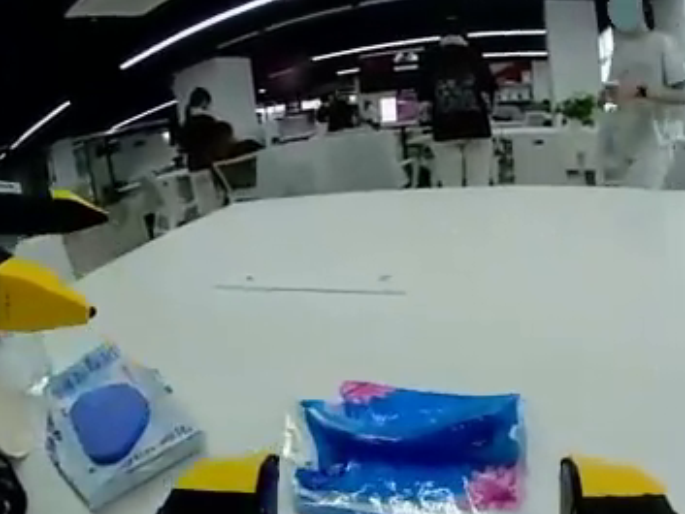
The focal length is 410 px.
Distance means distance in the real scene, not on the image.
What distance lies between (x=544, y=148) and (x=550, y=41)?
2878 millimetres

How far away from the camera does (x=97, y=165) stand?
5.004 metres

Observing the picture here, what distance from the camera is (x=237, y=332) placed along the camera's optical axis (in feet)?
1.388

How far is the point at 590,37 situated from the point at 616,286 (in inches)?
218.74

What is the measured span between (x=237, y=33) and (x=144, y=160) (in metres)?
2.219

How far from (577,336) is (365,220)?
20.54 inches

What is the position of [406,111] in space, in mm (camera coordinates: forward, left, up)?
(3335, -515, 1258)

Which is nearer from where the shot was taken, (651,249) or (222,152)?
(651,249)

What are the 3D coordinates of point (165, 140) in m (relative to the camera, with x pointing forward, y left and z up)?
(5.493, 2.656, 1.713)

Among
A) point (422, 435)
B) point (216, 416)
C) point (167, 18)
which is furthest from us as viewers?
point (167, 18)

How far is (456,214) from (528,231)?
0.176 meters

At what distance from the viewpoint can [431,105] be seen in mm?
2514

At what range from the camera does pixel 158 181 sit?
331.5cm

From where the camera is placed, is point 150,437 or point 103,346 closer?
point 150,437

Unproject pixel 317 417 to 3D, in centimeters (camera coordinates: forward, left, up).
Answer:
(22.9, 1.7, -9.5)

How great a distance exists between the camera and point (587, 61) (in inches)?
165.93

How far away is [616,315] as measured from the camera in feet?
1.035

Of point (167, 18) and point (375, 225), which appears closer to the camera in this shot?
point (375, 225)

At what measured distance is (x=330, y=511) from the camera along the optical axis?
0.623 ft

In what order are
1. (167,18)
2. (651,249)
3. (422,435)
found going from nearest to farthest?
1. (422,435)
2. (651,249)
3. (167,18)

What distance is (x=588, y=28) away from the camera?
405.9 centimetres

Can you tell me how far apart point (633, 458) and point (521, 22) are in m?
5.853

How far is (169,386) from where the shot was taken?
1.046ft
